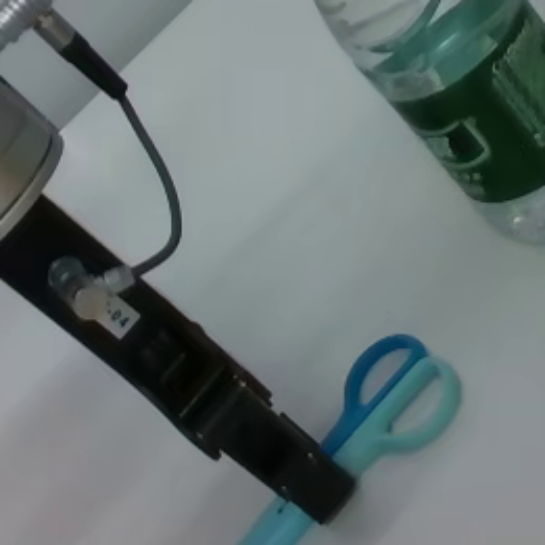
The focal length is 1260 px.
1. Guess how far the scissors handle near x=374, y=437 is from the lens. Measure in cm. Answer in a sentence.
The camera sees the scissors handle near x=374, y=437 at a depth of 42.6 cm.
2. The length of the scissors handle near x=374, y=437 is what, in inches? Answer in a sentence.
The maximum extent of the scissors handle near x=374, y=437 is roughly 1.9 in.
